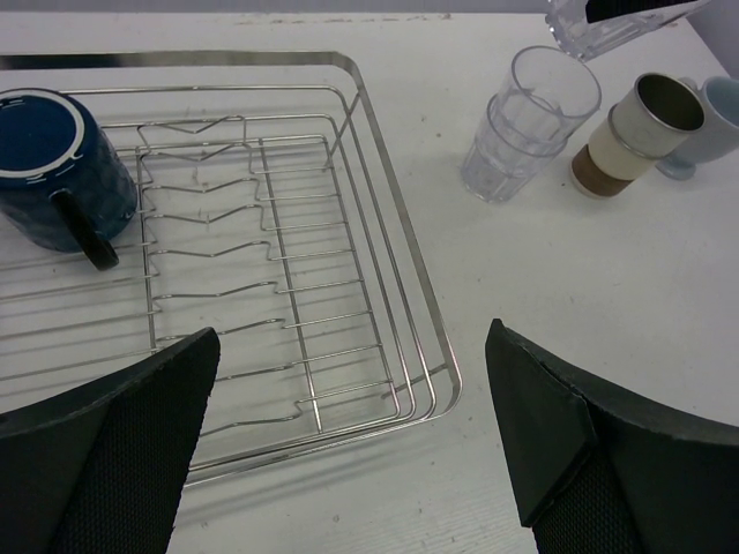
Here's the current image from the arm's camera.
Question: Hey, is the dark blue handled mug at (52, 167) within 32 cm of your fingertips right now? Answer yes or no.
Answer: Yes.

